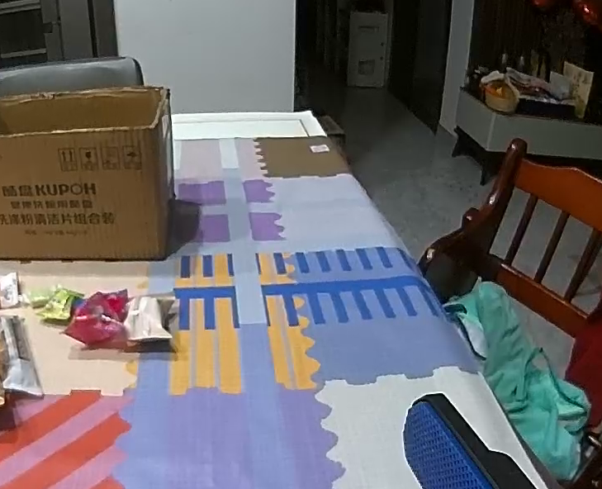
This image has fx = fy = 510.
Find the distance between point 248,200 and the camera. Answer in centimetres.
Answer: It's about 65.1 cm away.
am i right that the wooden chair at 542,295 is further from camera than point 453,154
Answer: nope
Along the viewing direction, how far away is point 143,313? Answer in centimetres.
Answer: Depth: 41.5 cm.
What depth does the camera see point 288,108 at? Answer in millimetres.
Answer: Maybe 1748 mm.
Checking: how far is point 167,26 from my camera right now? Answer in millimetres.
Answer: 1509 mm.
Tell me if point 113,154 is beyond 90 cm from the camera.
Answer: nope
